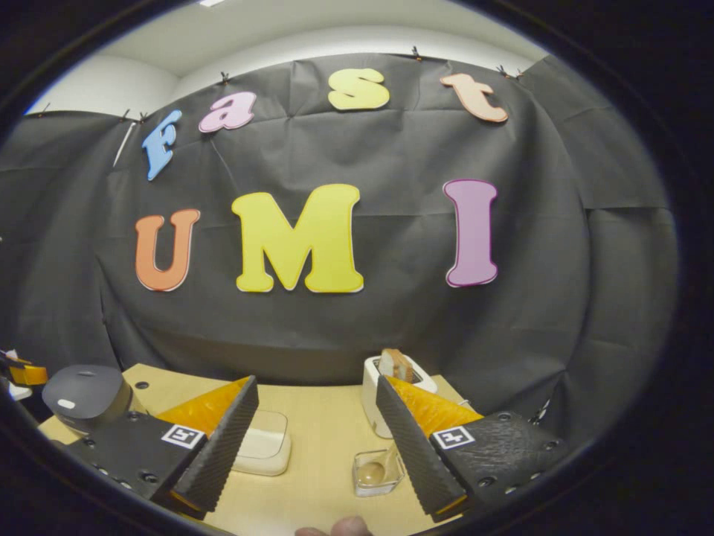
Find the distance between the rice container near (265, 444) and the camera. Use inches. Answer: Looks like 14.0 in.
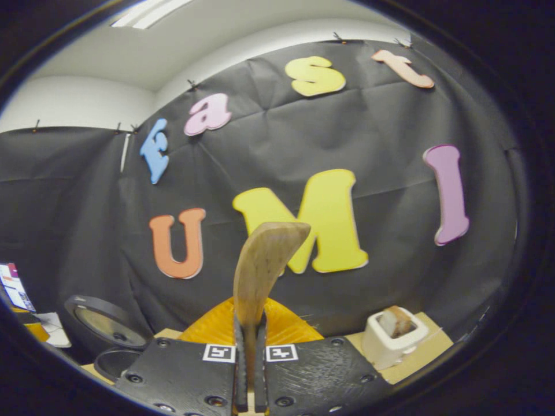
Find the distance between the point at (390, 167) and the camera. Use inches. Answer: Looks like 17.2 in.
